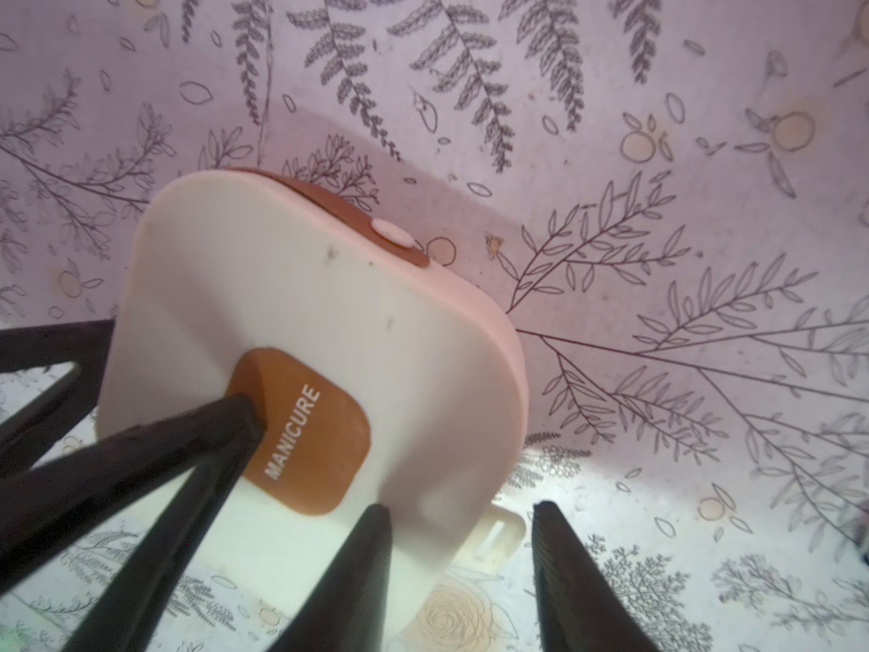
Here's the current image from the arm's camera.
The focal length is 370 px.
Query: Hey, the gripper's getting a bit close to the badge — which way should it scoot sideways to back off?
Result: right
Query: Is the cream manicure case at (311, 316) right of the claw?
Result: no
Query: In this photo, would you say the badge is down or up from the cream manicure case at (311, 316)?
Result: down
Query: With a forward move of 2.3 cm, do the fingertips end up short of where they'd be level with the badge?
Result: no
